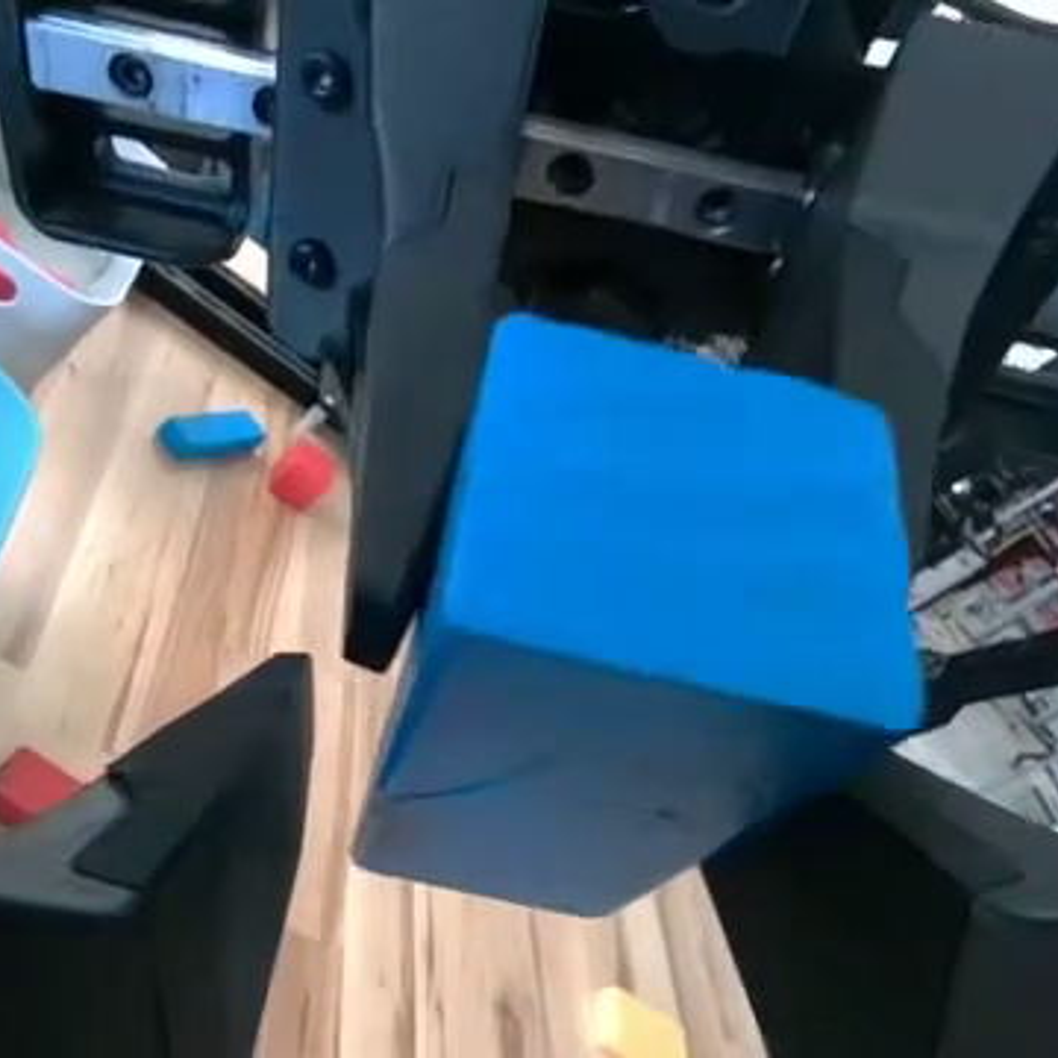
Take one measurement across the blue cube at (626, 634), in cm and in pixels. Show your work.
Actual size ≈ 3.5 cm
Edge pixels: (435, 587), (920, 708)
Size in pixels = √((920 − 435)² + (708 − 587)²) = 500 px
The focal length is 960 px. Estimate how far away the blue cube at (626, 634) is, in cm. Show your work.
Distance = focal length × actual size / size in pixels = 960 × 3.5 / 500 = 6.7 cm
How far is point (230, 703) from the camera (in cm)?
8.9
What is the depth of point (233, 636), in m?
0.508
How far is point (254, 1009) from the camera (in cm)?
8.1
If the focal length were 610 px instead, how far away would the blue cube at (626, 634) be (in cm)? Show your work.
Distance = focal length × actual size / size in pixels = 610 × 3.5 / 500 = 4.3 cm
